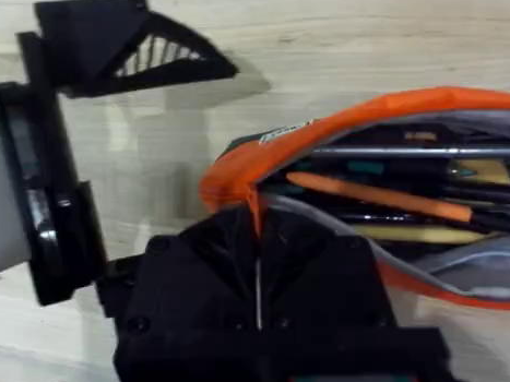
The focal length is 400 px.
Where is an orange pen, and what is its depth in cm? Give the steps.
Position in the image: (381, 197)
Endpoints: (286, 176), (472, 216)
Span in the image = sqrt((472 - 286)^2 + (216 - 176)^2) = 190 px
Actual span: about 11.3 cm
Depth = focal length * actual span / span in the image = 400 * 11.3 / 190 = 23.8 cm
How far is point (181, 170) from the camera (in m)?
0.331
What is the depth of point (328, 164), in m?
0.259
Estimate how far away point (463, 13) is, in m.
0.278
